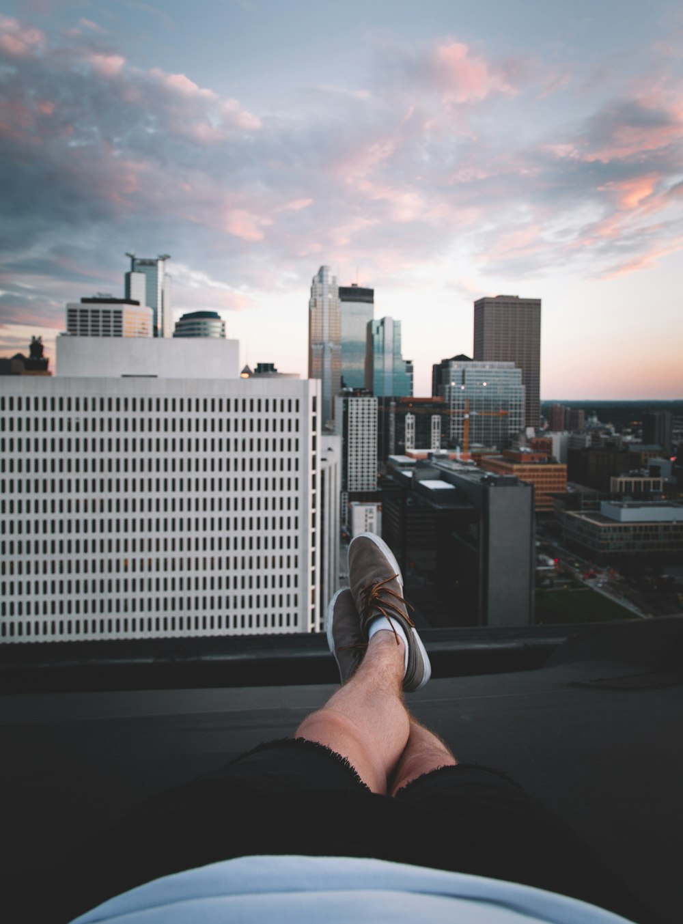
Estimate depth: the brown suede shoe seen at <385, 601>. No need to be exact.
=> Roughly 92cm from the viewpoint.
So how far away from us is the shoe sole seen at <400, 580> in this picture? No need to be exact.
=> I'd say 102cm.
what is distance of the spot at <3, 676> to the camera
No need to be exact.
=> About 99cm.
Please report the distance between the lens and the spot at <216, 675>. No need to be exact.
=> About 103cm from the camera.
